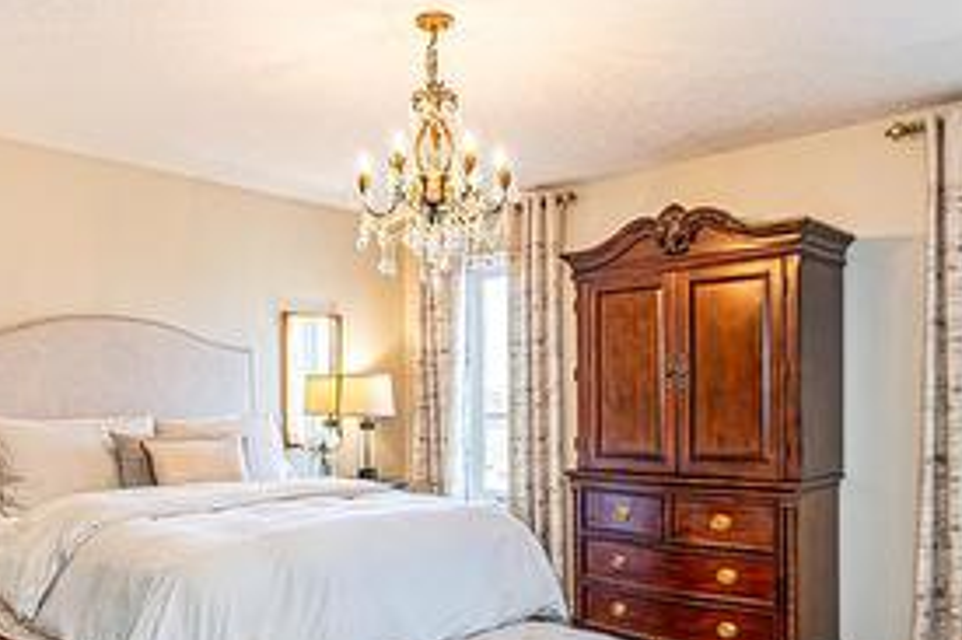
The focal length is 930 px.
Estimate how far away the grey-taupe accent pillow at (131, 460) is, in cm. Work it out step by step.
Edge pixels: (128, 433), (138, 486)
True span ≈ 25.2 cm
Span in pixels = √((138 − 128)² + (486 − 433)²) = 54 px
Depth = focal length × true span ÷ span in pixels = 930 × 25.2 ÷ 54 = 434.0 cm
